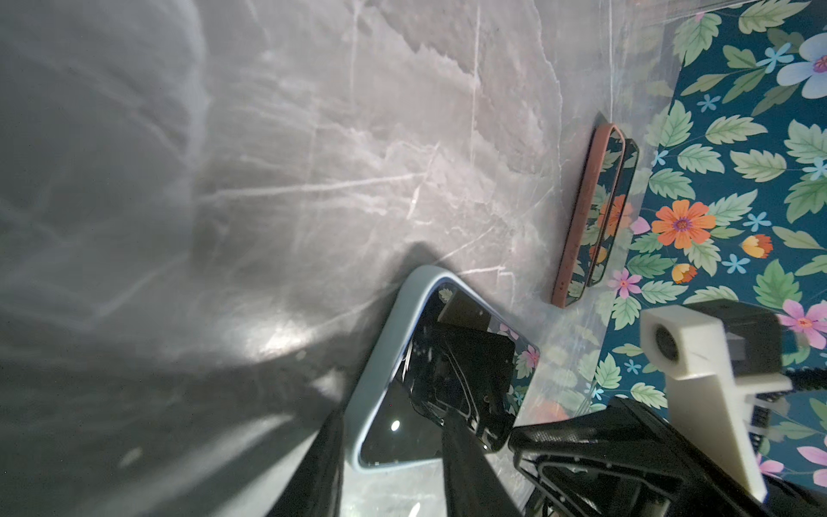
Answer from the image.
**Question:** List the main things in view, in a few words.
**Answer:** two phones, marbled surface, floral backdrop, robot gripper

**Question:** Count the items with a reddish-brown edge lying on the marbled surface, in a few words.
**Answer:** just one

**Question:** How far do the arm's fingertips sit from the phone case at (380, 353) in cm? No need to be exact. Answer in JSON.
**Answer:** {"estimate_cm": 2}

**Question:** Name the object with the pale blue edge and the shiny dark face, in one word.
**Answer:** phone

